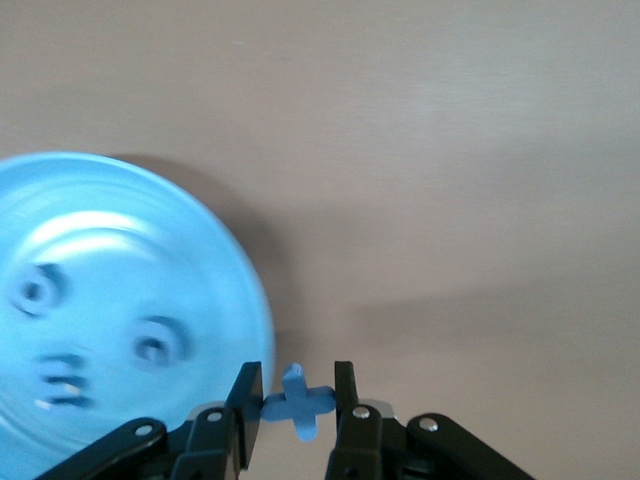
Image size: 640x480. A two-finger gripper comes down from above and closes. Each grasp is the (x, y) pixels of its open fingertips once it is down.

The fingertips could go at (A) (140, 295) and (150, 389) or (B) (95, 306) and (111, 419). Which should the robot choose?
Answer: A

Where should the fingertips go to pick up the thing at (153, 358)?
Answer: [[144, 301], [162, 384]]

